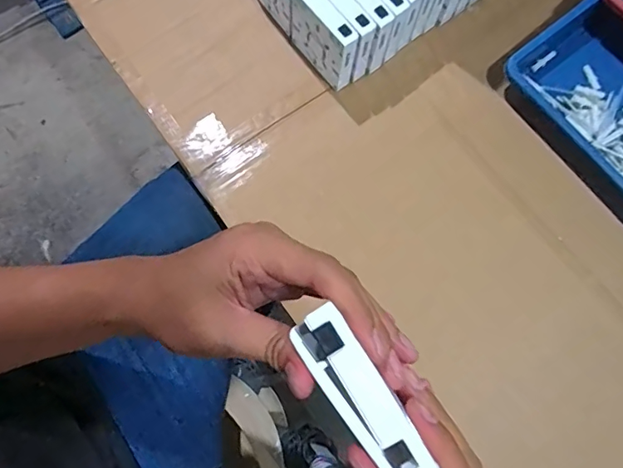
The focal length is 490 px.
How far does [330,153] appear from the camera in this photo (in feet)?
1.77

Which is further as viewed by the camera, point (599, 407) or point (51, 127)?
point (51, 127)

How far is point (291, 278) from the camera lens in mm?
233

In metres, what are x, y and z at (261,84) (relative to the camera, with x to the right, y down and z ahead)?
(-0.058, -0.174, 0.557)

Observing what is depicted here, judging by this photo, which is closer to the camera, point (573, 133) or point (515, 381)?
point (515, 381)

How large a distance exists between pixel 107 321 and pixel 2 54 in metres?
1.46

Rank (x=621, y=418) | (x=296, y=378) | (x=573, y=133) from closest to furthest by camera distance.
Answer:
1. (x=296, y=378)
2. (x=621, y=418)
3. (x=573, y=133)

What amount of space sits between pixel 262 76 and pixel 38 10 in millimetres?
1216

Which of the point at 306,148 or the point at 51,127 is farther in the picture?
the point at 51,127

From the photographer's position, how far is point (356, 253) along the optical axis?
20.26 inches

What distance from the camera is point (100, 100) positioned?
4.492 feet

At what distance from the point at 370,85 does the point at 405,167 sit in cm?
10.6

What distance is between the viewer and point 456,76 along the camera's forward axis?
0.56m

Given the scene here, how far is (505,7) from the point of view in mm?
584

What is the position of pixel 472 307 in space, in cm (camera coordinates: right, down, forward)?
(15.9, 7.3, 49.7)

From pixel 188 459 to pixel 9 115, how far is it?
130.3cm

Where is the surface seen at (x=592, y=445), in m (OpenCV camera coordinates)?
(0.257, 0.193, 0.471)

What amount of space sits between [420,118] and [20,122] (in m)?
1.24

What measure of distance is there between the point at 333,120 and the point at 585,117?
0.877 feet

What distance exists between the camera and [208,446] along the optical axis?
0.45 metres

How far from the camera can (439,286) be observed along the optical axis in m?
0.50

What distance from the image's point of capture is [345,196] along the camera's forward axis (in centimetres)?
53.1

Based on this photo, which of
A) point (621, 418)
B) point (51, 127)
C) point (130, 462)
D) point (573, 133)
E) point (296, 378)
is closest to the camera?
point (296, 378)
